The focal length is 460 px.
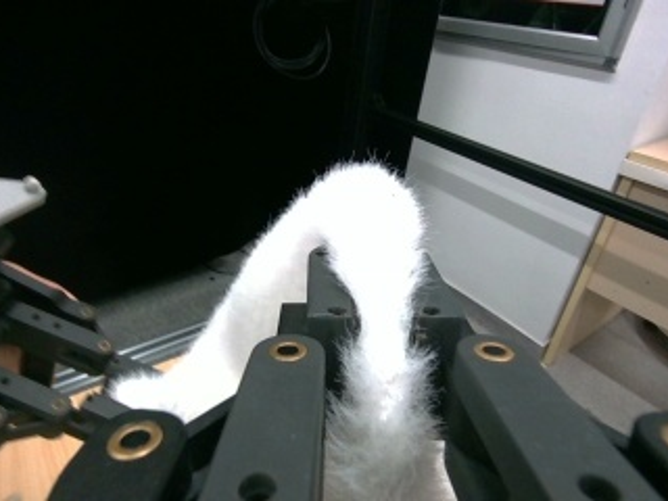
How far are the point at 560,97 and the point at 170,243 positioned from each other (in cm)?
129.4

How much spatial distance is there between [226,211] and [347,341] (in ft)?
5.32

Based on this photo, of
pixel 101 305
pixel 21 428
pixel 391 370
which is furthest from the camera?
pixel 101 305

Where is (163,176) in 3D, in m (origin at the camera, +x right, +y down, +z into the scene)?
(-0.539, -0.235, 1.428)

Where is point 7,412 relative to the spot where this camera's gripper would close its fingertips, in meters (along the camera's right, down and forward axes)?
(-0.133, 0.056, 0.058)

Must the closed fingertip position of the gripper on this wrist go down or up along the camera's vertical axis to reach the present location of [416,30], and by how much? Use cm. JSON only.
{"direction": "up", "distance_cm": 58.9}

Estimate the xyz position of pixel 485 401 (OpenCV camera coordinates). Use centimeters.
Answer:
(2.1, 2.1, 6.2)

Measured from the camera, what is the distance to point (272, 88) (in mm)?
1469

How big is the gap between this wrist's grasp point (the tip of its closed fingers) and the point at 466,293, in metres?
1.64

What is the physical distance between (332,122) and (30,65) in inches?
37.44

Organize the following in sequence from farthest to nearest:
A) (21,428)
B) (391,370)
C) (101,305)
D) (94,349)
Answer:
1. (101,305)
2. (94,349)
3. (21,428)
4. (391,370)

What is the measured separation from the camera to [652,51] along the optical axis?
1.03 meters

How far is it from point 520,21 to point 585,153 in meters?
0.41

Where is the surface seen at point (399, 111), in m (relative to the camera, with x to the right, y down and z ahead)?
(0.193, -0.409, 1.339)

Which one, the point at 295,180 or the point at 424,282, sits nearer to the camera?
the point at 424,282

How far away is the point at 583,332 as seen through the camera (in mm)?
1581

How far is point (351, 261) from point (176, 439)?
5.4cm

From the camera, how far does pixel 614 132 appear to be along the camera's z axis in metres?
1.14

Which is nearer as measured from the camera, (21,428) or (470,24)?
(21,428)

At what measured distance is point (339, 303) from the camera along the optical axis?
0.293 ft

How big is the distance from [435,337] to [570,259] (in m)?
1.42

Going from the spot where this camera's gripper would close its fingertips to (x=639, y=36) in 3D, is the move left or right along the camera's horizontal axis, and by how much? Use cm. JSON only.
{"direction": "right", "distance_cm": 69.5}

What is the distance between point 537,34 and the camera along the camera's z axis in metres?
1.20

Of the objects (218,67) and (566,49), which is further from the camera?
(218,67)

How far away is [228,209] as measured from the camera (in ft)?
5.43

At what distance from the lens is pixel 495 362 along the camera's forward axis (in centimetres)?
6.9

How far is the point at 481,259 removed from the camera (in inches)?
62.33
